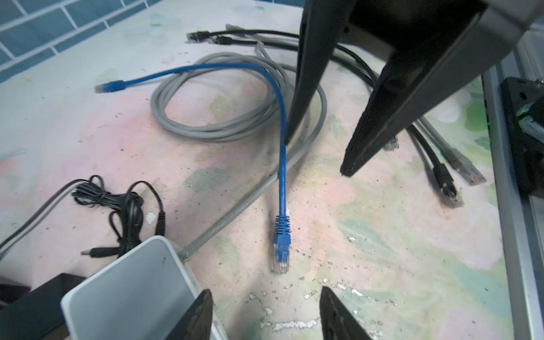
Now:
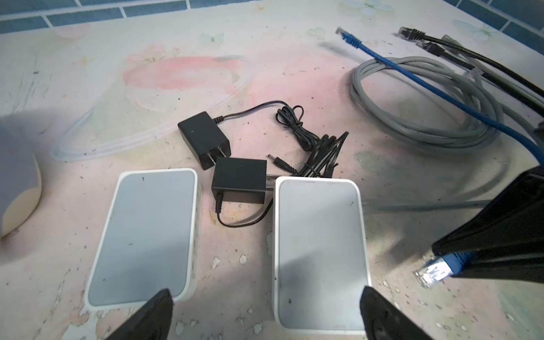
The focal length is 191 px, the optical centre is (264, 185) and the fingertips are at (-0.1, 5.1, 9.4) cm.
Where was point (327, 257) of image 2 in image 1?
out of view
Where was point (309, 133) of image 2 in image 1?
[119, 197]
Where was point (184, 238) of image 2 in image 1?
out of view
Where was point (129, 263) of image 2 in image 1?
out of view
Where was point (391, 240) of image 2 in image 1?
[244, 246]
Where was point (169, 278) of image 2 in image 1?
out of view
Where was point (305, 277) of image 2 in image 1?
out of view
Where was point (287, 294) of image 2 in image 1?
out of view
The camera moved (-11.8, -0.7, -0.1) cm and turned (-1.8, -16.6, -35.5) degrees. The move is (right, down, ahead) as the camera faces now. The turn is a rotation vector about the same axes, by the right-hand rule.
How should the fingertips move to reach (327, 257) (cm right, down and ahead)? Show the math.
Same point in image 1: out of view, so can't triangulate
Depth: about 14.3 cm
Right of the camera: about 4.7 cm
Down from the camera: about 5.0 cm
From the fingertips = (right, down, depth) - fingertips = (4.7, 5.0, 14.3) - (-0.1, 5.1, 9.4) = (4.8, -0.1, 4.9) cm
Between the fingers? no
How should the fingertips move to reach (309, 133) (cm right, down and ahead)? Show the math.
Same point in image 1: (119, 197)
Lens distortion: small
With the camera's turn undone = (119, 197) rotated by (1.8, 16.6, 35.5) degrees = (207, 131)
Disparity in x = 207 - 309 = -102 px
Pixels from centre = 207 - 264 = -57 px
Depth = (focal length * move right - pixels from centre * move ahead) / disparity = (191 * (-11.8) - (-57) * (-0.1)) / (-102) = (-2253.8 - 5.7) / (-102) = -2259.5 / (-102) = 22.2 cm
Right of the camera: about 5.3 cm
Down from the camera: about -5.7 cm
From the fingertips = (right, down, depth) - fingertips = (5.3, -5.7, 22.2) - (-0.1, 5.1, 9.4) = (5.4, -10.8, 12.8) cm
Between the fingers? no
